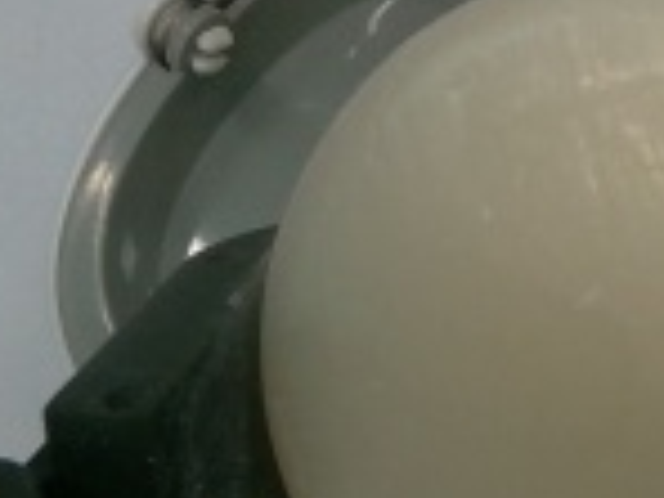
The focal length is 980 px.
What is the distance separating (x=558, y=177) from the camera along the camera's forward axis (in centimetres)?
7.0

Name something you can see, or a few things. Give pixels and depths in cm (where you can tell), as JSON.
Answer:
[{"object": "grey oval container", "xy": [150, 181]}, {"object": "smooth cream-white ball", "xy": [657, 352], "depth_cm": 6.8}]

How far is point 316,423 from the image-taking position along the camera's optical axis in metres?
0.082

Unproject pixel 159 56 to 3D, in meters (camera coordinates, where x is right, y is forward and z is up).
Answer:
(-0.019, 0.117, 0.022)

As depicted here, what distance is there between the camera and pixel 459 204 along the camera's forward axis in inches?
2.88

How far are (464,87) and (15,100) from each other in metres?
0.135

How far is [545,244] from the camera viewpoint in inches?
2.76

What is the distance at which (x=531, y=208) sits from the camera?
0.232 feet

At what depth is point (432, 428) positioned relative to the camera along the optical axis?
0.076m

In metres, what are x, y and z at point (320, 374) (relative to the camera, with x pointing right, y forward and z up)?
(-0.001, 0.081, -0.010)

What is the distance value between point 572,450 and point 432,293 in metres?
0.016

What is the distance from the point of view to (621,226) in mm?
68

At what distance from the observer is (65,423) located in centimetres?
7.2

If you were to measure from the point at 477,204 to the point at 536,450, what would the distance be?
0.063ft
